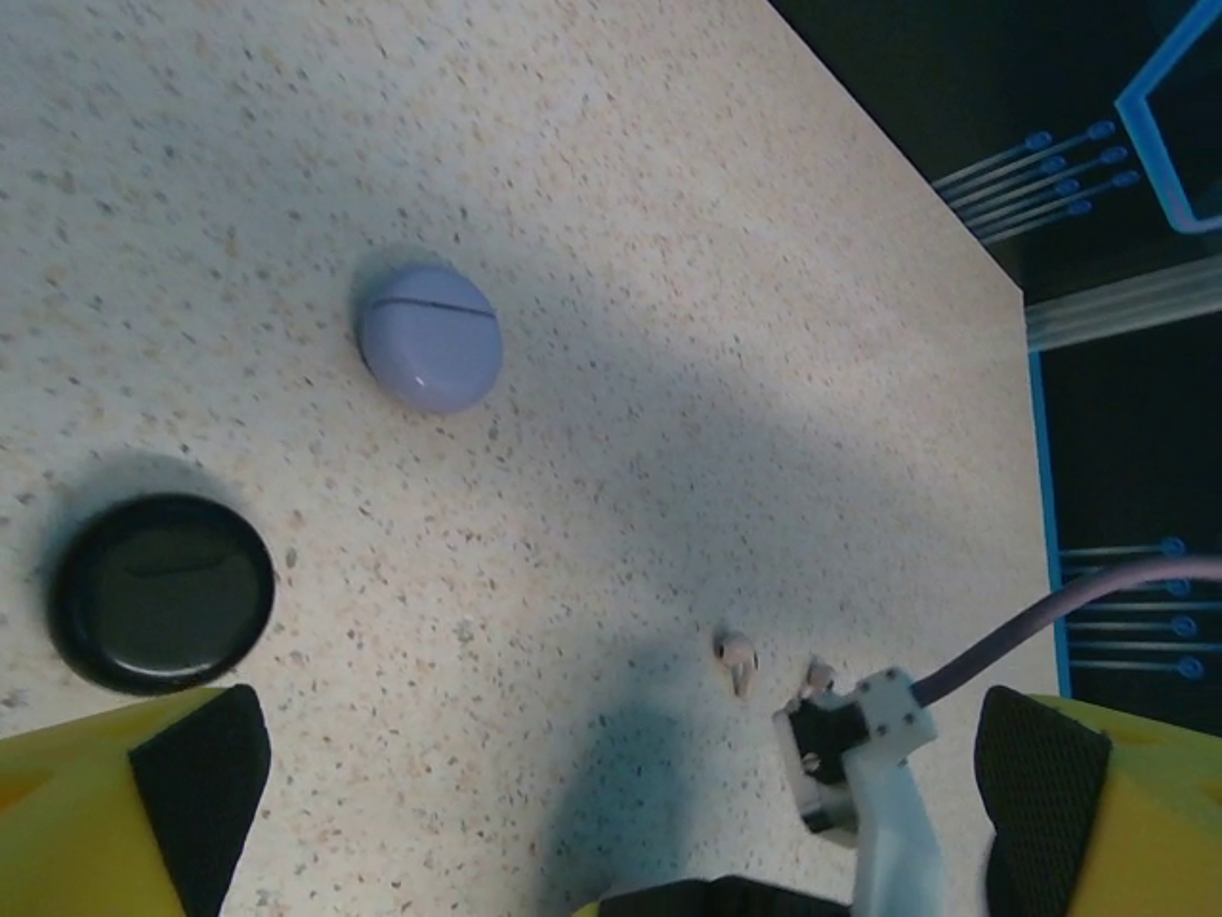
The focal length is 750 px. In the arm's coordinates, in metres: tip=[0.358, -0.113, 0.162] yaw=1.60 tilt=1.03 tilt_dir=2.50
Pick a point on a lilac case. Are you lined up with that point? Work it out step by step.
Lilac case: at (428, 337)
Going straight down, the gripper lands at: (213, 688)
Offset right in the picture ≈ 0.042 m
Offset up in the picture ≈ 0.107 m
Picture right, in the arm's axes = (cos(yaw), sin(yaw)) = (cos(1.60), sin(1.60)) = (-0.029, 1.000)
Picture up, in the arm's axes = (-sin(yaw), cos(yaw)) = (-1.000, -0.029)
Move = offset right * picture right + offset up * picture up = 0.042 * (-0.029, 1.000) + 0.107 * (-1.000, -0.029) = (-0.108, 0.039) m
New position = tip + move = (0.358, -0.113) + (-0.108, 0.039) = (0.250, -0.074) m
Distance to move = sqrt((-0.108)^2 + 0.039^2) = 0.115 m
Lined up (within 0.02 m)? 0.115 >= 0.02, so no
